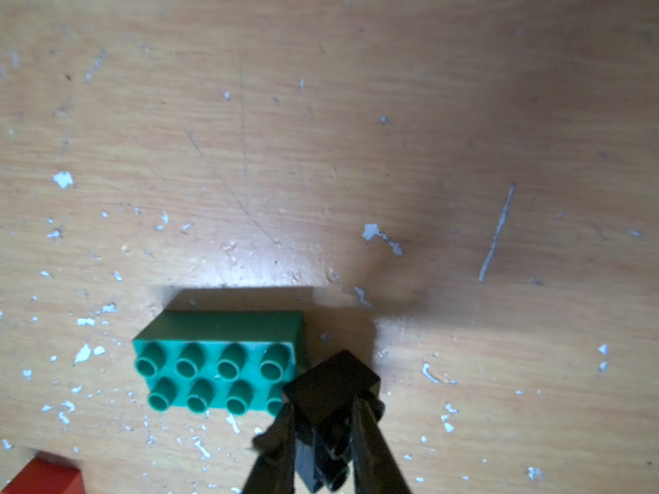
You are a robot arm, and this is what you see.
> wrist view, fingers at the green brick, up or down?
Go up.
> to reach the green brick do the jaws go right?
No.
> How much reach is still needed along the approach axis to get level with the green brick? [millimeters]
The green brick is 11mm ahead.
